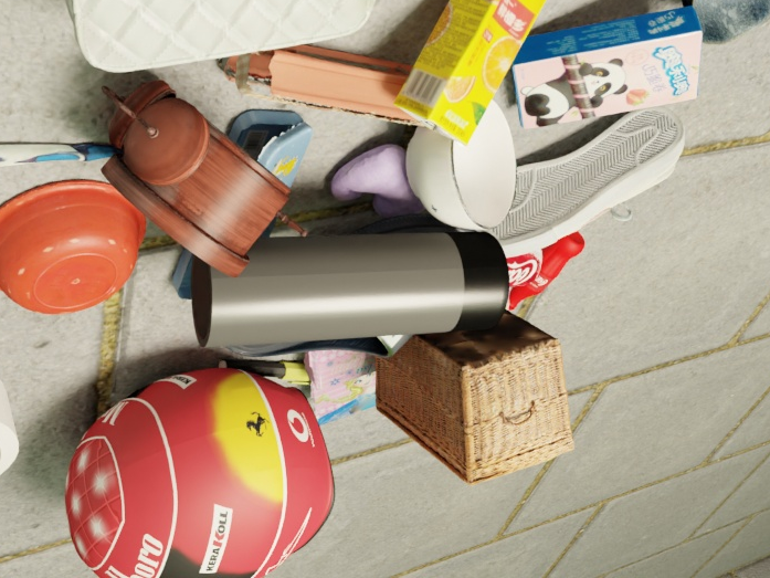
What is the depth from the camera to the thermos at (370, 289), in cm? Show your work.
Opposite edges: (191, 295), (508, 281)
Actual span across the line of sight ≈ 25.3 cm
Apparent span = sqrt((508 - 191)^2 + (295 - 281)^2) = 317 px
Focal length ≈ 1010 px
Depth = focal length * actual span / apparent span = 1010 * 25.3 / 317 = 80.6 cm
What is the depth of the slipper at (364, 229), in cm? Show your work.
Opposite edges: (229, 352), (454, 231)
Actual span across the line of sight ≈ 22.9 cm
Apparent span = sqrt((454 - 229)^2 + (352 - 231)^2) = 255 px
Depth = focal length * actual span / apparent span = 1010 * 22.9 / 255 = 90.7 cm
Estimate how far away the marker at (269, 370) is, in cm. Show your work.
Opposite edges: (219, 366), (306, 370)
Actual span across the line of sight ≈ 9.0 cm
Apparent span = sqrt((306 - 219)^2 + (370 - 366)^2) = 87 px
Depth = focal length * actual span / apparent span = 1010 * 9.0 / 87 = 104.5 cm
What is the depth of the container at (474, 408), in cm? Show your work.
Opposite edges: (376, 398), (568, 398)
Actual span across the line of sight ≈ 18.1 cm
Apparent span = 568 - 376 = 192 px
Depth = focal length * actual span / apparent span = 1010 * 18.1 / 192 = 95.2 cm
